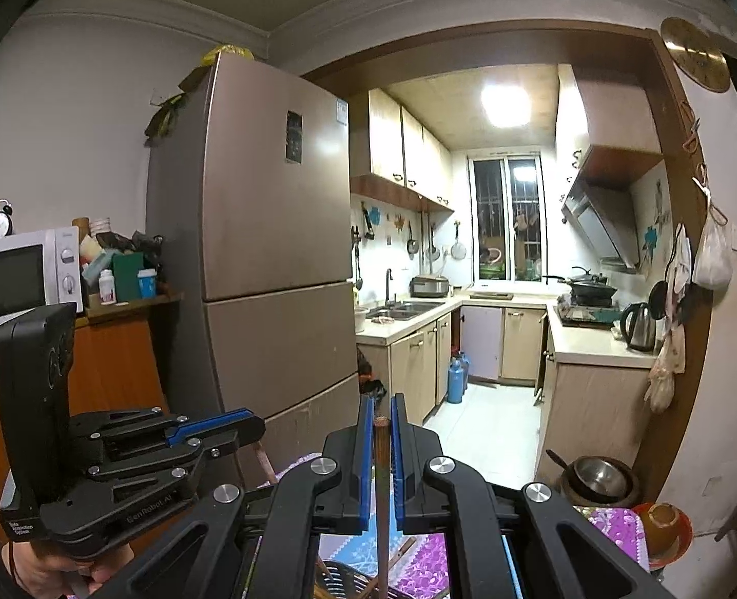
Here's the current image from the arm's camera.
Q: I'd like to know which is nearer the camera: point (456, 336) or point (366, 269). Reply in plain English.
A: Point (366, 269), by the look of it.
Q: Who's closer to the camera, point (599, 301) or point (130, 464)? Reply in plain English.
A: Closer: point (130, 464)
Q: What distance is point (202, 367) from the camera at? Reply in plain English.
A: I'd estimate 75 centimetres.
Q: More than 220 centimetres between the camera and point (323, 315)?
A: No.
